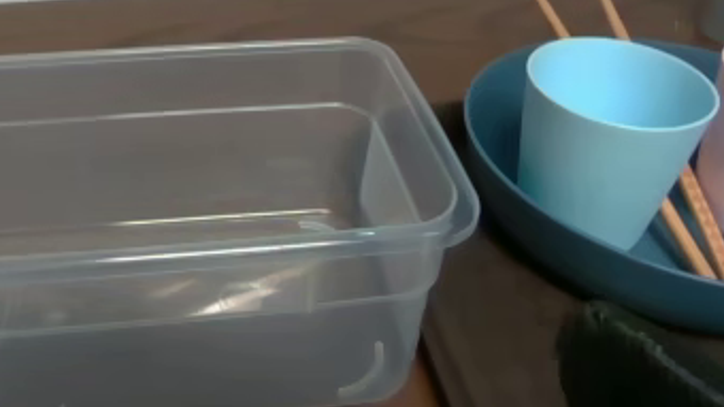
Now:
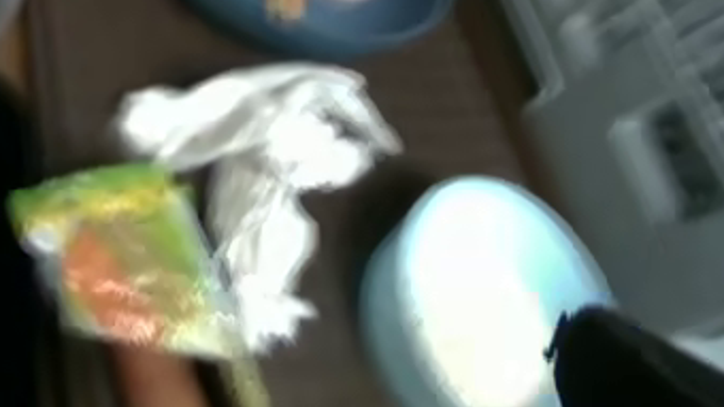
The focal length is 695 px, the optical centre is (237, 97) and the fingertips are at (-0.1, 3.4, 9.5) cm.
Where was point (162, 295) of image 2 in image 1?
out of view
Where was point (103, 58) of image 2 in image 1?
[522, 386]
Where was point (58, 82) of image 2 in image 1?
out of view
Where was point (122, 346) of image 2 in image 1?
out of view
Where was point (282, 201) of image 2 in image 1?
out of view
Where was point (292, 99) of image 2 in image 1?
out of view
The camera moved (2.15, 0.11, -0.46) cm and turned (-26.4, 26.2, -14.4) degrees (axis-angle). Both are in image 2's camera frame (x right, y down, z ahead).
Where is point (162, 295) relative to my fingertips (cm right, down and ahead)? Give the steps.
In image 1: out of view, so can't triangulate
Depth by eye ~ 22.0 cm
Right of the camera = (x - centre x) * depth / focal length = (162 - 237) * 22.0 / 695 = -2.4 cm
Down from the camera = (y - centre y) * depth / focal length = (295 - 97) * 22.0 / 695 = 6.3 cm
From the fingertips = (right, down, depth) - fingertips = (-2.4, 6.3, 22.0) - (-0.1, 3.4, 9.5) = (-2.3, 2.9, 12.5) cm
Between the fingers? no
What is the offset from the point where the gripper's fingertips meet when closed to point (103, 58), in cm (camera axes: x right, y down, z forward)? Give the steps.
In image 1: (522, 386)
Lens distortion: small
Without the rotation = (522, 386) rotated by (26.4, -26.2, 14.4) degrees = (148, 57)
Disparity in x = 148 - 103 = 45 px
Pixels from centre = 148 - 237 = -89 px
Depth = (focal length * move right - pixels from centre * move ahead) / disparity = (695 * 2.15 - (-89) * (-0.46)) / 45 = (1494.25 - 40.94) / 45 = 1453.31 / 45 = 32.3 cm
Right of the camera = (x - centre x) * depth / focal length = (103 - 237) * 32.3 / 695 = -6.2 cm
Down from the camera = (y - centre y) * depth / focal length = (58 - 97) * 32.3 / 695 = -1.8 cm
From the fingertips = (right, down, depth) - fingertips = (-6.2, -1.8, 32.3) - (-0.1, 3.4, 9.5) = (-6.1, -5.2, 22.8) cm
Between the fingers? no
